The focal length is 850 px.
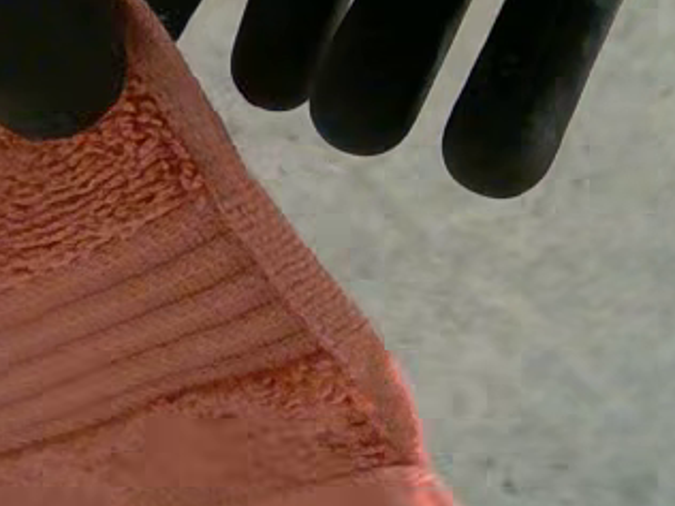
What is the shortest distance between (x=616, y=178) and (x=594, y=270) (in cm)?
6.7

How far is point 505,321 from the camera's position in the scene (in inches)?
25.32

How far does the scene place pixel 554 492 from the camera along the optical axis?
26.12 inches

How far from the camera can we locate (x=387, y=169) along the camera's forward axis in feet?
2.067

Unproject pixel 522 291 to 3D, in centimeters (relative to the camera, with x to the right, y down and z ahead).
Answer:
(13.3, 2.7, 63.8)

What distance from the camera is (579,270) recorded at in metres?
0.631

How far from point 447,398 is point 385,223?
0.140 m

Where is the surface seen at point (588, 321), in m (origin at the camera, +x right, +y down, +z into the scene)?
(0.179, 0.048, 0.638)

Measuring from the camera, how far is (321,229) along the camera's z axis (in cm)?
64.3

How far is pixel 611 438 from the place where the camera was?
652 mm

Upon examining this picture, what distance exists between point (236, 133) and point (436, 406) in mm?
256

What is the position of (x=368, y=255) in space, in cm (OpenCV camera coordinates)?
(2.2, 0.1, 64.3)

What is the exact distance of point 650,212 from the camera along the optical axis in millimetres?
620

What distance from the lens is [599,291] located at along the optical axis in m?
0.633

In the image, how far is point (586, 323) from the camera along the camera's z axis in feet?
2.093
